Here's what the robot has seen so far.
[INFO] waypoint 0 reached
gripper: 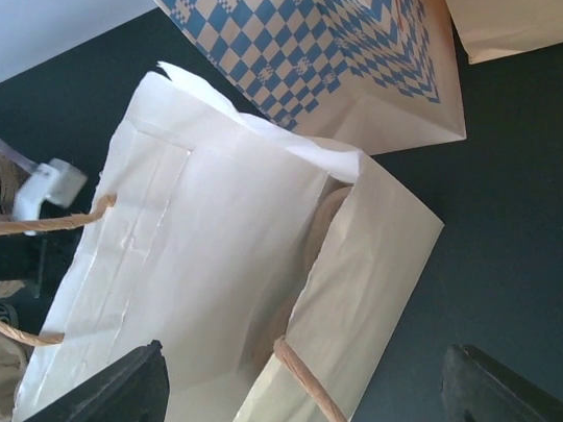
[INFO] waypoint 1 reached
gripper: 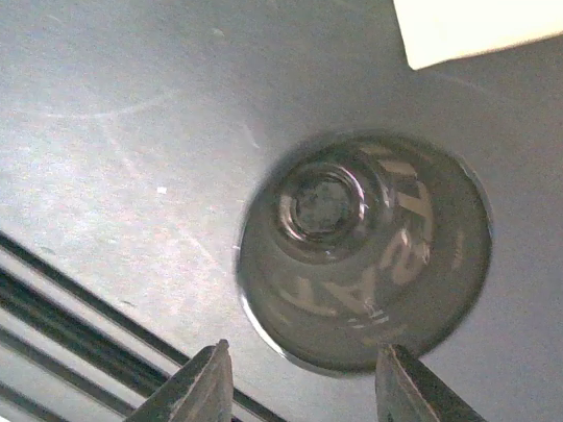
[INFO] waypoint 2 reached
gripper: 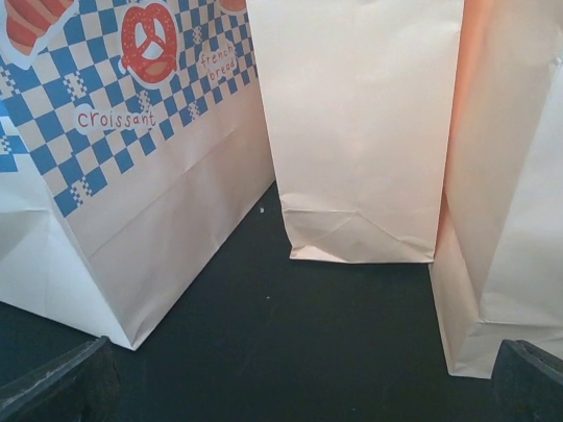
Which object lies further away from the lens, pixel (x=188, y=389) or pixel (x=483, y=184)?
Pixel (x=188, y=389).
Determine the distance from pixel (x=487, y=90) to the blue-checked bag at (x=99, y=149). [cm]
Approximately 20.0 centimeters.
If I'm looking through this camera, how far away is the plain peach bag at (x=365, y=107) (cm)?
Approximately 23.8 centimeters.
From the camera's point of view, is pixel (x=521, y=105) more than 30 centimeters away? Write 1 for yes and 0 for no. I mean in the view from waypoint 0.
1
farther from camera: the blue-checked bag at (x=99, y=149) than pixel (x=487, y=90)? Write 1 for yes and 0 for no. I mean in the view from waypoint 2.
1
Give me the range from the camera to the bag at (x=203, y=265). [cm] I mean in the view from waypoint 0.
Approximately 28.8 centimeters.
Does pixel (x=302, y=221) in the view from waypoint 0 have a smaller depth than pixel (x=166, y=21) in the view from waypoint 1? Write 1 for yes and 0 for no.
0
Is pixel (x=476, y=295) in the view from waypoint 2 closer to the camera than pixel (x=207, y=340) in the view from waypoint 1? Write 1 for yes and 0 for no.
1
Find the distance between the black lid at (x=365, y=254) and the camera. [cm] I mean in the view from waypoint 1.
Approximately 22.7 centimeters.
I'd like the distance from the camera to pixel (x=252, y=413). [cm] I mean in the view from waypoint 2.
Approximately 22.0 centimeters.
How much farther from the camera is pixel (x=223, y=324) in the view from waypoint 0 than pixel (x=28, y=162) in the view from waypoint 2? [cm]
8.6 centimeters.
